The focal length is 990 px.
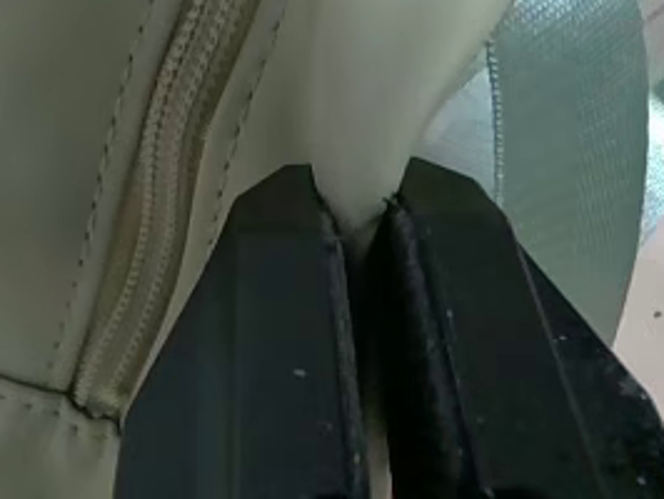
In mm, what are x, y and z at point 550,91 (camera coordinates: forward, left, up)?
(114, -25, 18)

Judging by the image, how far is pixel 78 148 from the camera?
4.22 inches

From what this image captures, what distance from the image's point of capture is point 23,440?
0.122m

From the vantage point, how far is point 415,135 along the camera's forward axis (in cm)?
8.5

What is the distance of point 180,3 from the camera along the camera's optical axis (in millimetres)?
99

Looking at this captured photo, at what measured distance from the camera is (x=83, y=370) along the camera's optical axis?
11.6 cm

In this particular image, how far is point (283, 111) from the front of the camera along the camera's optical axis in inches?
3.82

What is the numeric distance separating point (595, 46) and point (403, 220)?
0.052 meters

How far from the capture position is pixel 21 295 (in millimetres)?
115

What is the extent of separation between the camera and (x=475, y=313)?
70 millimetres

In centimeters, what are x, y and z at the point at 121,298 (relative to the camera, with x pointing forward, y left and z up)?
(11.2, 2.4, -0.5)

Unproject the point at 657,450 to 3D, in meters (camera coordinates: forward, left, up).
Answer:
(0.066, -0.021, -0.013)

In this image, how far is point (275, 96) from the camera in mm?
98
